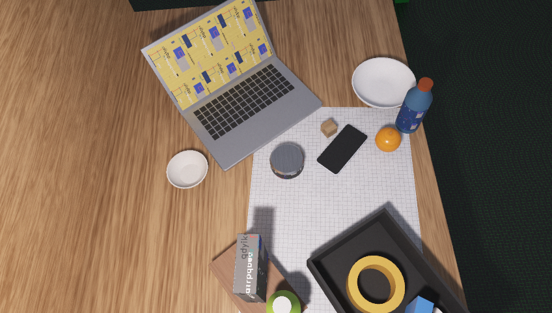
Of the phone at [342, 149] and point [422, 85], the one sitting further away is the phone at [342, 149].
The distance between the lens and the bowl at [187, 169] is 36.9 inches.
The block at [329, 128] sits 36.6 inches from the camera.
From the lens, point [192, 100] is about 39.4 inches away.
The distance from the camera to point [332, 169] comes out to 35.6 inches.
Point [199, 46] has a depth from the camera of 37.5 inches.
